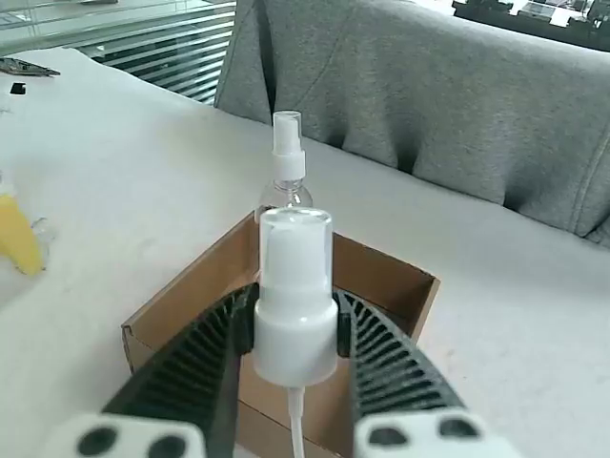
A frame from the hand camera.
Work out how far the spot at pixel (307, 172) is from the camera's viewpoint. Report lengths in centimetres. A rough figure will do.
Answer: 49 cm.
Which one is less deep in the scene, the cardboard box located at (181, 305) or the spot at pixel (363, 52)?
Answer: The cardboard box located at (181, 305).
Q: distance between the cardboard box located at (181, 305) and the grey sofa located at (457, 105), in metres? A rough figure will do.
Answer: 0.31 m.
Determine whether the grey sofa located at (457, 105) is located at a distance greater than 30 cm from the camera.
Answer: Yes.
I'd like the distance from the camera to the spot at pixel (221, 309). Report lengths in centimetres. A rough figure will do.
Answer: 12 cm.
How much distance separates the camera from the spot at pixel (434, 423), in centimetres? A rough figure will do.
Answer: 8 cm.
